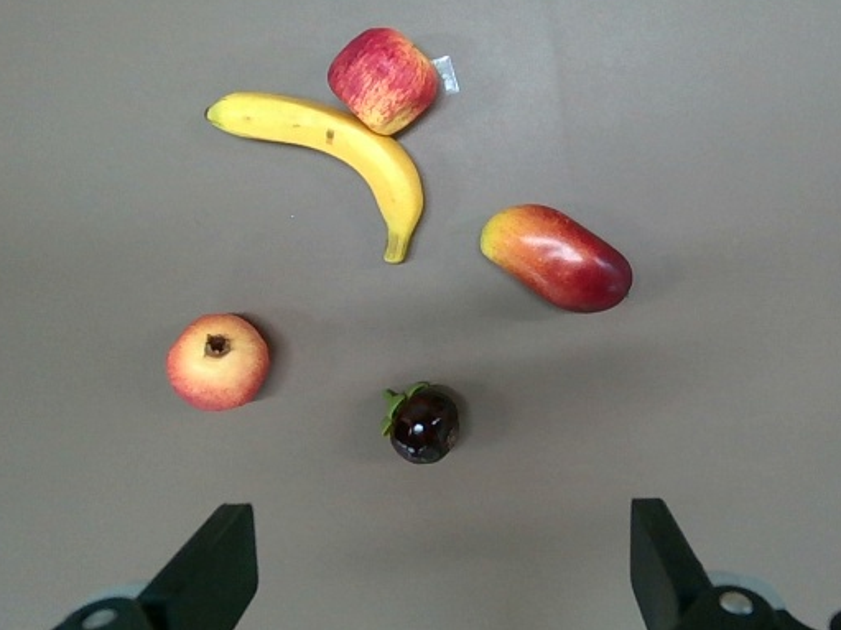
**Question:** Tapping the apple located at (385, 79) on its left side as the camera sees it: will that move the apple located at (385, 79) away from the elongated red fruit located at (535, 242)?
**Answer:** No.

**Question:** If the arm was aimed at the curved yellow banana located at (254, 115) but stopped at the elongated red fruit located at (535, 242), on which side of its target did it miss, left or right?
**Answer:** Right.

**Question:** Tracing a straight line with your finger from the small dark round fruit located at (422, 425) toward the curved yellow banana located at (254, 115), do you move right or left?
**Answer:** Left.

